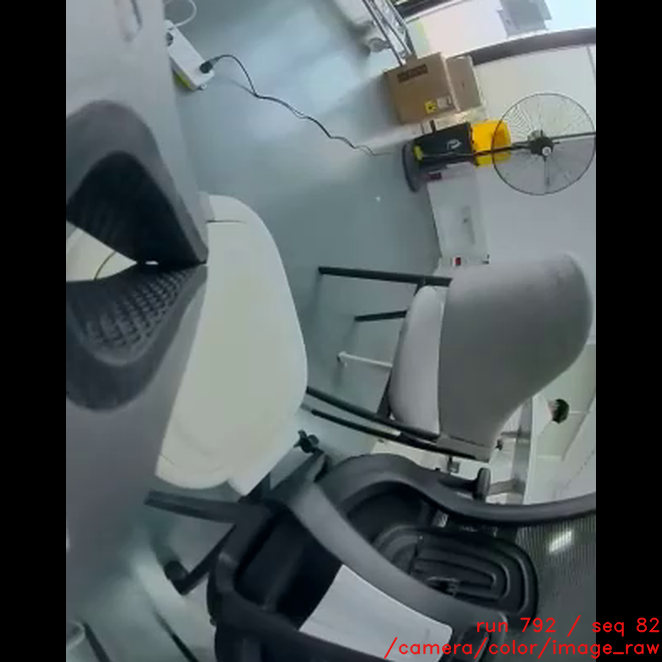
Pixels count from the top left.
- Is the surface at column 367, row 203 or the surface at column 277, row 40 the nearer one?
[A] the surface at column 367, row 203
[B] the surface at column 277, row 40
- B
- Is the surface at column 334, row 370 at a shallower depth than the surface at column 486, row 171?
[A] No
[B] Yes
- B
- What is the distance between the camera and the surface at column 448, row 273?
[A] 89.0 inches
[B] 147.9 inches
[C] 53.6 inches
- A
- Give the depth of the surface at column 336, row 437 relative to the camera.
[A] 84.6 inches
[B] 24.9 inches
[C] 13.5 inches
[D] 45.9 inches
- D
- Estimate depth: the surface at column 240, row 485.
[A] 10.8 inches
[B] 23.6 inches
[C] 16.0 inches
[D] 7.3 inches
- A
